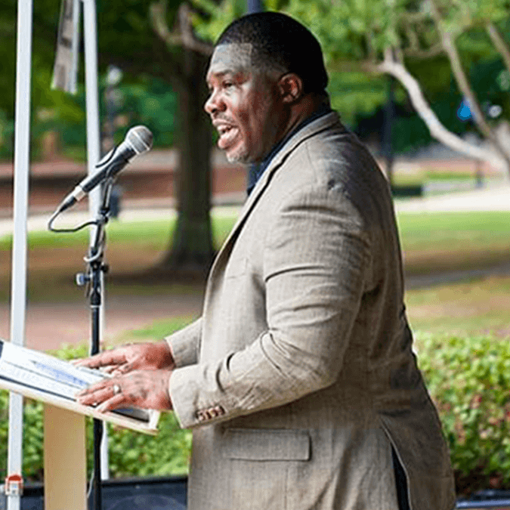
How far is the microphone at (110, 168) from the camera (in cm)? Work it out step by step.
Opposite edges: (59, 213), (145, 126)
Real size across the line of sight ≈ 29.3 cm
Size in the image = √((145 − 59)² + (213 − 126)²) = 122 px
Focal length ≈ 2910 px
Distance = focal length × real size / size in the image = 2910 × 29.3 / 122 = 698.9 cm
